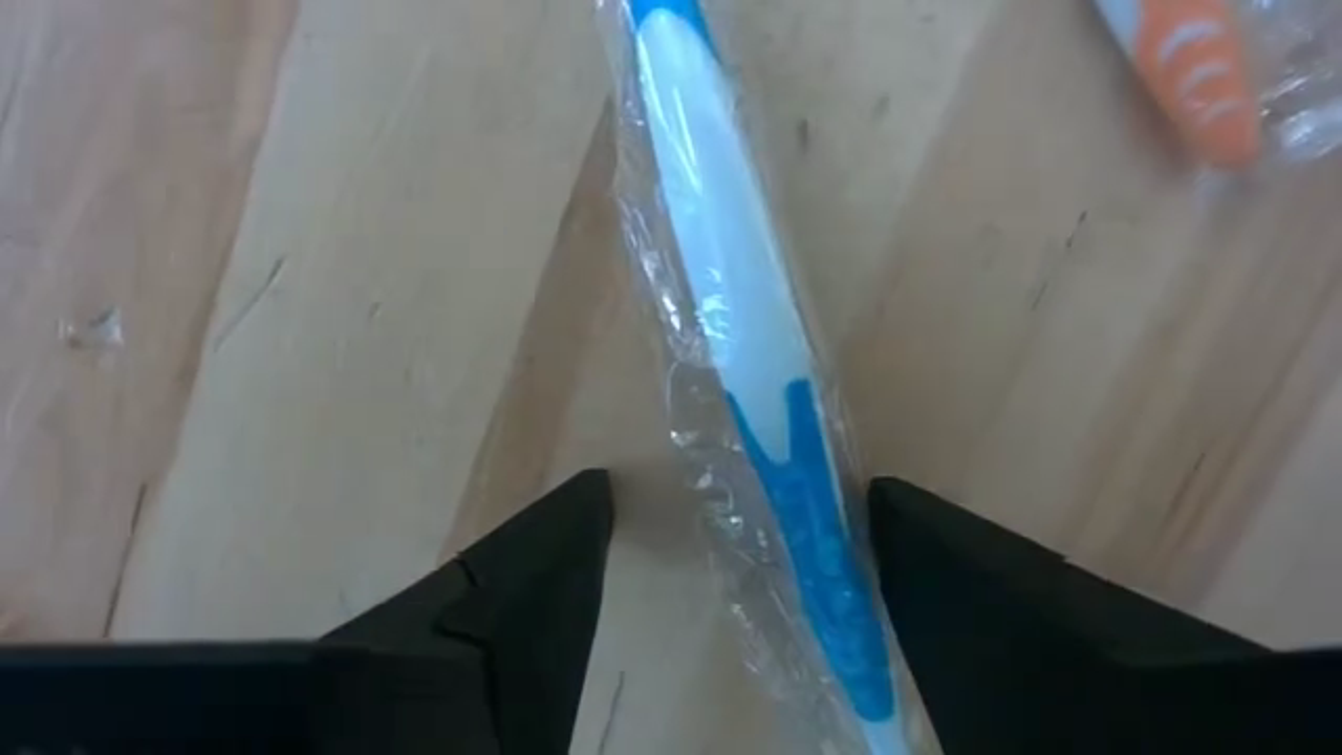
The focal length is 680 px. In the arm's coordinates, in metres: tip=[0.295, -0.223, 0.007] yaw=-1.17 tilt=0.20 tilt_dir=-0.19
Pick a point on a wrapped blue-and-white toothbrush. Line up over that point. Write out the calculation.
Wrapped blue-and-white toothbrush: pixel (747, 399)
Going straight down, the gripper lands at: (739, 501)
Offset right in the image ≈ -0.003 m
Offset up in the image ≈ 0.021 m
Image right, in the arm's axes = (cos(yaw), sin(yaw)) = (cos(-1.17), sin(-1.17)) = (0.390, -0.921)
Image up, in the arm's axes = (-sin(yaw), cos(yaw)) = (0.921, 0.390)
Move = offset right * image right + offset up * image up = -0.003 * (0.390, -0.921) + 0.021 * (0.921, 0.390) = (0.018, 0.011) m
Target = tip + move = (0.295, -0.223) + (0.018, 0.011) = (0.313, -0.212) m
Length of the move = sqrt(0.018^2 + 0.011^2) = 0.021 m
Lined up before the move (within 0.02 m)? 0.021 >= 0.02, so no
